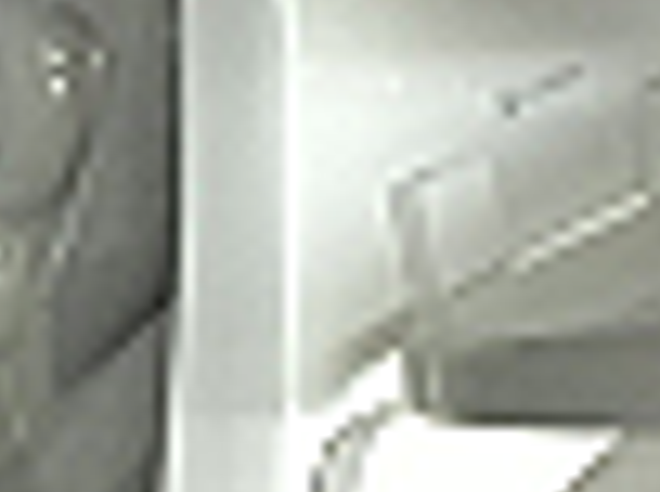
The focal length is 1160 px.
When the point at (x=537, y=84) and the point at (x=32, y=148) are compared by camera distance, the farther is the point at (x=32, y=148).
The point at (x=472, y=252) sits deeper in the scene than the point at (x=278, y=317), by 5.3 cm.
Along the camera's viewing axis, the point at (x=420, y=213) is 37.1 cm out.
